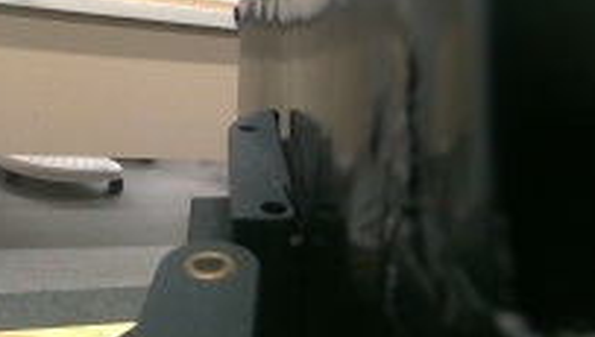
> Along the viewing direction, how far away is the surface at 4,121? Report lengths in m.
Around 1.39 m
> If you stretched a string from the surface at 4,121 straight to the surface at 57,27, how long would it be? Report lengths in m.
Around 0.25 m
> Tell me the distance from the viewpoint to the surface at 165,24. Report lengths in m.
Around 1.45 m
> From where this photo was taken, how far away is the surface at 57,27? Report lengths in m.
Around 1.35 m
